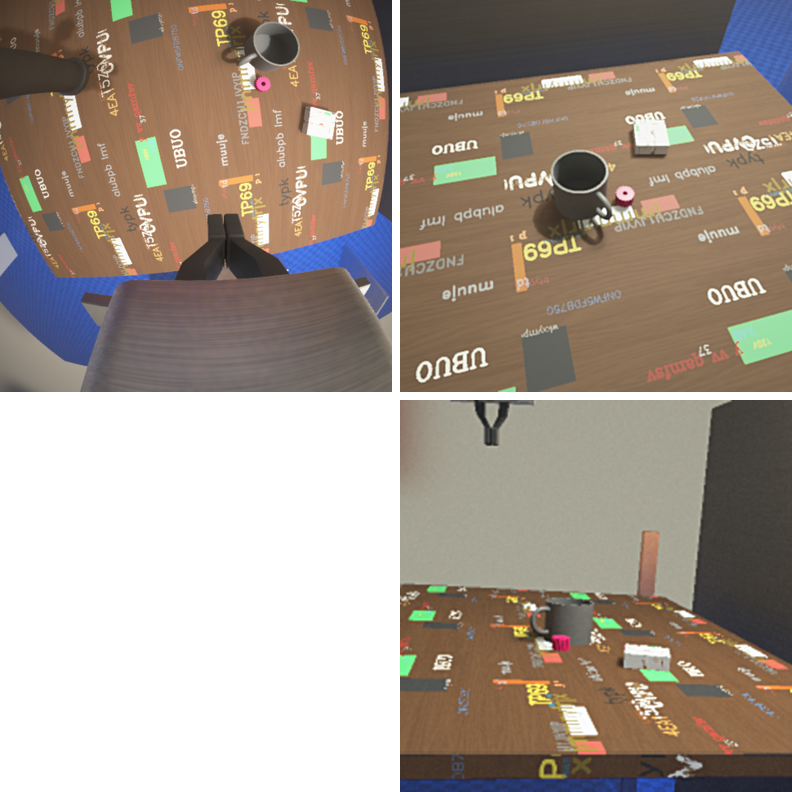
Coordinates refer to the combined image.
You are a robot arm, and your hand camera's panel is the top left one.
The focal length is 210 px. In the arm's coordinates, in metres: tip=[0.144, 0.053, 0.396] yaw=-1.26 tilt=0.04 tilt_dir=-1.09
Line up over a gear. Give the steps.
Gear: at (264, 82)
Going straight down, the gripper lands at: (203, 142)
Gap right in the image ≈ 0.125 m
Gap up in the image ≈ 0.129 m
Image right, in the arm's axes = (cos(yaw), sin(yaw)) = (cos(-1.26), sin(-1.26)) = (0.306, -0.952)
Image up, in the arm's axes = (-sin(yaw), cos(yaw)) = (0.952, 0.306)
Move = gap right × image right + gap up × image up = 0.125 × (0.306, -0.952) + 0.129 × (0.952, 0.306) = (0.161, -0.080) m
Goal = tip + move = (0.144, 0.053) + (0.161, -0.080) = (0.305, -0.027) m
Distance to move = √(0.161² + (-0.080)²) = 0.180 m
Lined up before moving (within 0.02 m)? 0.180 ≥ 0.02, so no
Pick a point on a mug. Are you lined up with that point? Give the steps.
Mug: at (270, 48)
Going straight down, the gripper lands at: (203, 142)
Gap right in the image ≈ 0.145 m
Gap up in the image ≈ 0.213 m
Image right, in the arm's axes = (cos(yaw), sin(yaw)) = (cos(-1.26), sin(-1.26)) = (0.306, -0.952)
Image up, in the arm's axes = (-sin(yaw), cos(yaw)) = (0.952, 0.306)
Move = gap right × image right + gap up × image up = 0.145 × (0.306, -0.952) + 0.213 × (0.952, 0.306) = (0.247, -0.073) m
Goal = tip + move = (0.144, 0.053) + (0.247, -0.073) = (0.391, -0.020) m
Distance to move = √(0.247² + (-0.073)²) = 0.258 m
Lined up (within 0.02 m)? 0.258 ≥ 0.02, so no
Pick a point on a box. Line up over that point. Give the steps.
Box: at (319, 122)
Going straight down, the gripper lands at: (203, 142)
Gap right in the image ≈ 0.257 m
Gap up in the image ≈ 0.053 m
Image right, in the arm's axes = (cos(yaw), sin(yaw)) = (cos(-1.26), sin(-1.26)) = (0.306, -0.952)
Image up, in the arm's axes = (-sin(yaw), cos(yaw)) = (0.952, 0.306)
Move = gap right × image right + gap up × image up = 0.257 × (0.306, -0.952) + 0.053 × (0.952, 0.306) = (0.129, -0.228) m
Goal = tip + move = (0.144, 0.053) + (0.129, -0.228) = (0.273, -0.175) m
Distance to move = √(0.129² + (-0.228)²) = 0.262 m
Lined up before moving (within 0.02 m)? 0.262 ≥ 0.02, so no
